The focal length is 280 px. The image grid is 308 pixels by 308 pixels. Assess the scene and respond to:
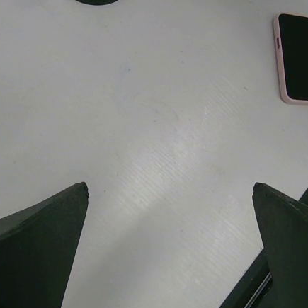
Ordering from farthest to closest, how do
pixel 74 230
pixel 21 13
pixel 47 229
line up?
pixel 21 13 → pixel 74 230 → pixel 47 229

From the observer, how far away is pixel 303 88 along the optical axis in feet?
1.34

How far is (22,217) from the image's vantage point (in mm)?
100

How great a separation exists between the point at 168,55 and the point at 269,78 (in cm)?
16.1

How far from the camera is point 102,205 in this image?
343mm

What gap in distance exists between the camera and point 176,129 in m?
0.38

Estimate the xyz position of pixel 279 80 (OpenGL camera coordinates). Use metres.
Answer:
(0.194, 0.113, -0.416)

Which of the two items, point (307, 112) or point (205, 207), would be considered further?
point (307, 112)

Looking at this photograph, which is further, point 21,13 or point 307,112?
point 307,112

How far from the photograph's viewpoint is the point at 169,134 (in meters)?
0.37

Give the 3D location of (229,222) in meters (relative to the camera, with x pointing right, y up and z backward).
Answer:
(0.101, -0.092, -0.364)

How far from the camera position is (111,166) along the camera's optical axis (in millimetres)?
353

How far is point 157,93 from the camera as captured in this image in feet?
1.25

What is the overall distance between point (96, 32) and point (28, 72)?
0.338ft

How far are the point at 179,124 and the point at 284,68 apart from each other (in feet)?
0.62

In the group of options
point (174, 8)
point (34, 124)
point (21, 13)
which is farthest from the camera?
point (174, 8)

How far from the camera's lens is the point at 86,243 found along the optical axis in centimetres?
33.2

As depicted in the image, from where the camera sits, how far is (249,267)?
0.36 m

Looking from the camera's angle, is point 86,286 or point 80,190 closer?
point 80,190

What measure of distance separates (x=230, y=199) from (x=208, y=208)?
0.03 m

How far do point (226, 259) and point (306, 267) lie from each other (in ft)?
0.95

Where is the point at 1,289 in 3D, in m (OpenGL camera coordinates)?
(-0.042, -0.037, -0.078)

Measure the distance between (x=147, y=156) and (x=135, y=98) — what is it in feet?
0.26
